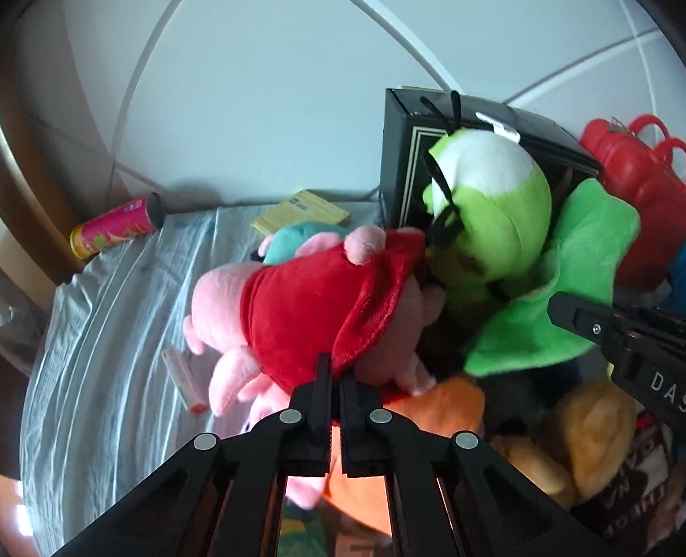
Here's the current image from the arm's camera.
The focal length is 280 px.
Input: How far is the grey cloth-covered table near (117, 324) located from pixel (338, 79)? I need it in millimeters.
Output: Approx. 426 millimeters.
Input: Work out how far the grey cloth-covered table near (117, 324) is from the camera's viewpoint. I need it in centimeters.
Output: Approx. 26.9 centimeters.
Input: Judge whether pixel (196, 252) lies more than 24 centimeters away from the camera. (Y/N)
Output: Y.
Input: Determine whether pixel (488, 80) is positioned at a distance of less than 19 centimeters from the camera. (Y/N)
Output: N.
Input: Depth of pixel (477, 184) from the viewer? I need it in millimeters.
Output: Approx. 151 millimeters.
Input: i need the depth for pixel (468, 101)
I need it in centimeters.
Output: Approx. 23.9 centimeters.
